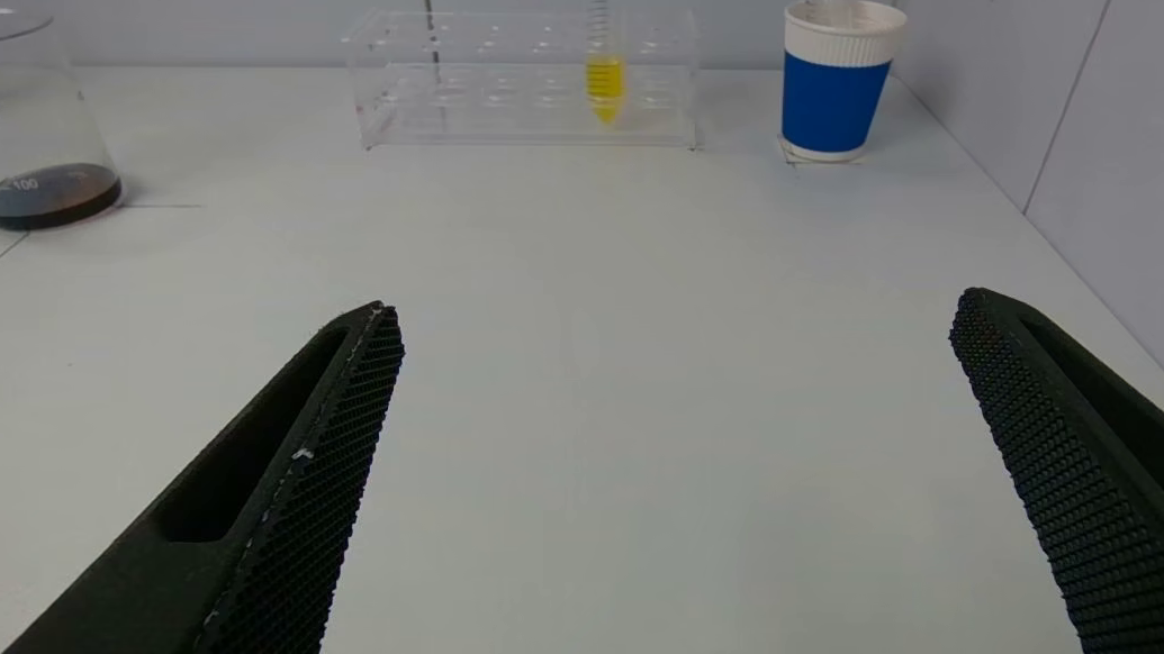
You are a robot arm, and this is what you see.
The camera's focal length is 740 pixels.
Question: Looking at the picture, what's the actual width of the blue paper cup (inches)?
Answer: 2.4 inches

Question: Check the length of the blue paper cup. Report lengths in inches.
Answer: 4.3 inches

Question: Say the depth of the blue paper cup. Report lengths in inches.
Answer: 17.4 inches

